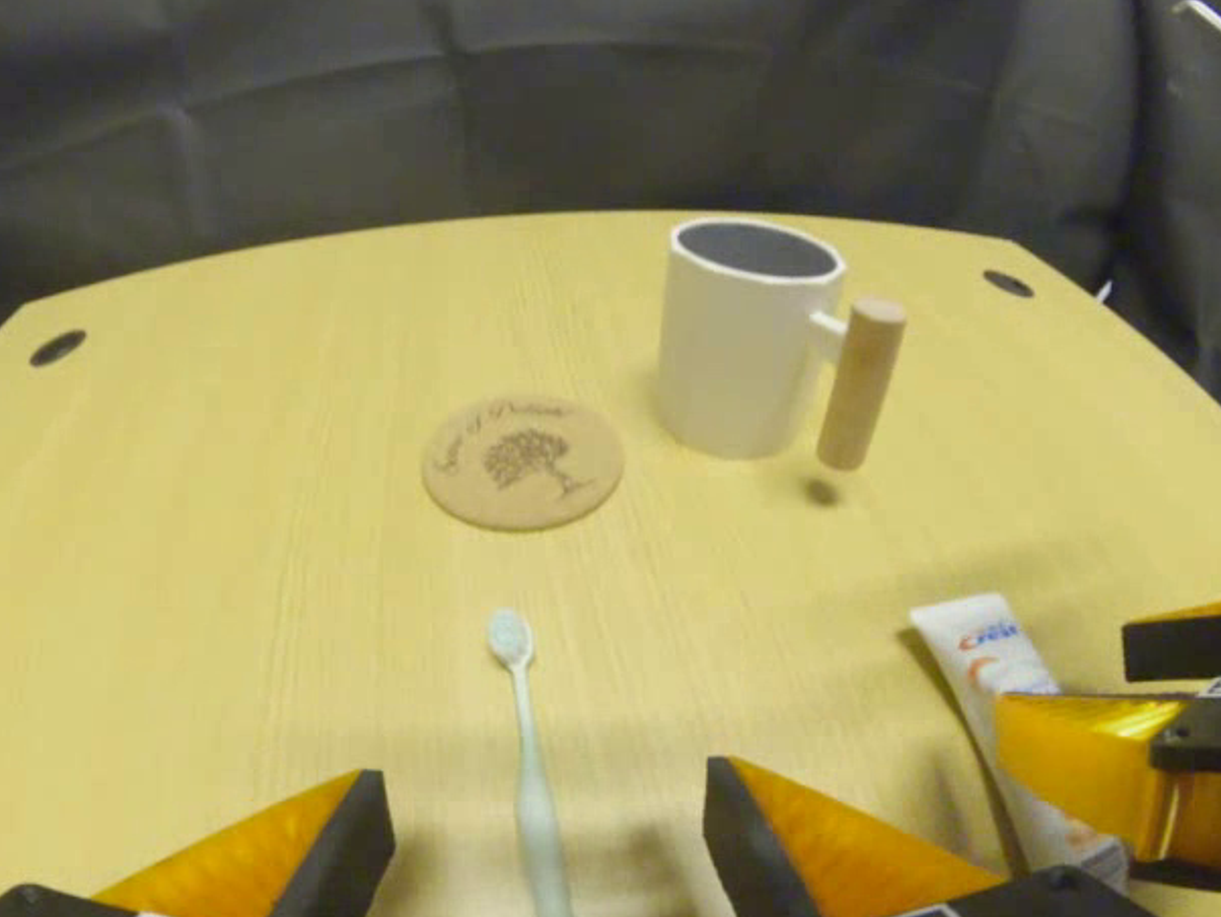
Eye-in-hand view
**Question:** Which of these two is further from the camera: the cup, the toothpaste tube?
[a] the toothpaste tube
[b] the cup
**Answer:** b

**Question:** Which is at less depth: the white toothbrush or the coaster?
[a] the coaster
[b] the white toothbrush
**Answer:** b

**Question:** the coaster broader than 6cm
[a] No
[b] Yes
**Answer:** b

